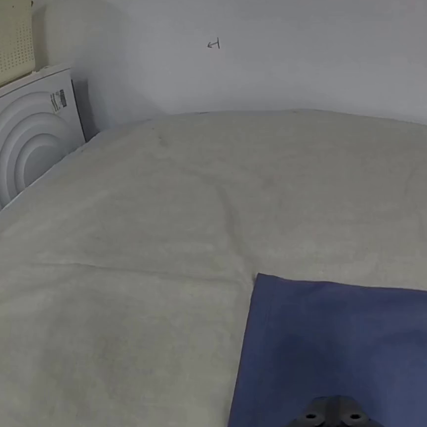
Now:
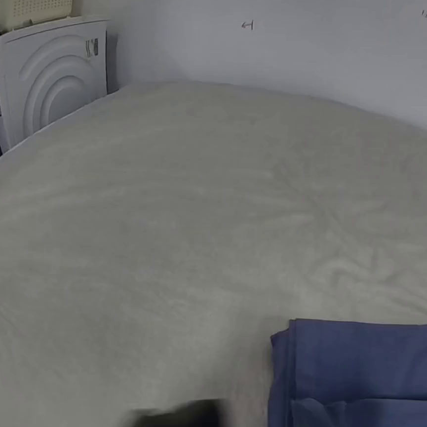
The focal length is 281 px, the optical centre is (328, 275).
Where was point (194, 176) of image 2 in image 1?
[121, 265]
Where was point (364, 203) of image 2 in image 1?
[343, 271]
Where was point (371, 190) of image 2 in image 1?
[355, 243]
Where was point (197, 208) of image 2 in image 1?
[115, 321]
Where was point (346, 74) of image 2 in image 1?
[331, 78]
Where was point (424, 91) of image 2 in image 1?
[424, 82]
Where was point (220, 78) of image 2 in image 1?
[196, 106]
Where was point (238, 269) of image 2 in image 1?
[152, 425]
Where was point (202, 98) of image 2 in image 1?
[165, 137]
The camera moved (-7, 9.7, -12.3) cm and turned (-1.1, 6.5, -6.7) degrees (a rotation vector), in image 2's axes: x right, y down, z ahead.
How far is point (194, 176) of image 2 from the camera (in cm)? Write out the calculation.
Match in image 1: (121, 265)
Lens distortion: too large to triangulate
Depth ≈ 36.2 cm
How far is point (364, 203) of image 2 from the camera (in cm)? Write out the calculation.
Match in image 1: (343, 271)
Lens distortion: small
Without the rotation = (343, 271) rotated by (1.1, -6.5, 6.7) degrees = (312, 266)
Disparity in y = 266 - 203 = 63 px
Pixels from centre = 266 - 275 = -9 px
Depth = (focal length * move down - pixels from centre * move ahead) / disparity = (281 * 9.7 - (-9) * (-12.3)) / 63 = (2725.7 - 110.7) / 63 = 2615 / 63 = 41.5 cm
